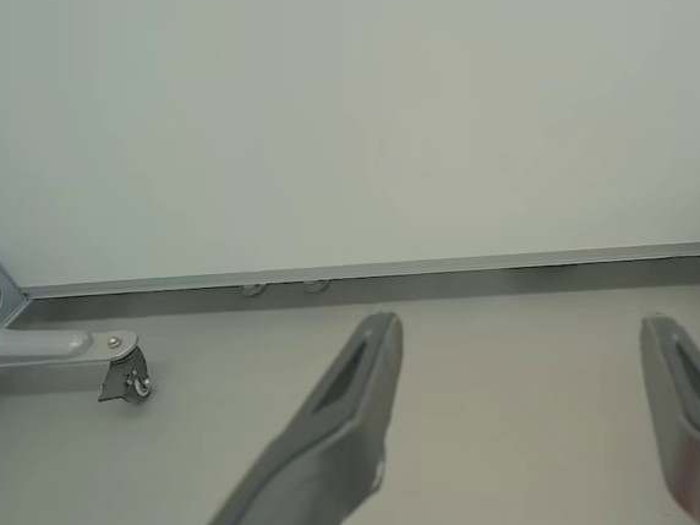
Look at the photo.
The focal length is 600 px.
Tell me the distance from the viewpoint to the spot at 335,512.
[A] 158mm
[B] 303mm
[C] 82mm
C
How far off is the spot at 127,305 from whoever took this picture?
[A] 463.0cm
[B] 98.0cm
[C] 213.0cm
B
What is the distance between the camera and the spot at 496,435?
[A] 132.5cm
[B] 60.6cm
B
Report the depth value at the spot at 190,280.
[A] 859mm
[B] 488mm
A
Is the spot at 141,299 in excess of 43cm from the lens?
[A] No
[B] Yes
B
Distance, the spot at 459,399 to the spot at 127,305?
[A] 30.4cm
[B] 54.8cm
B
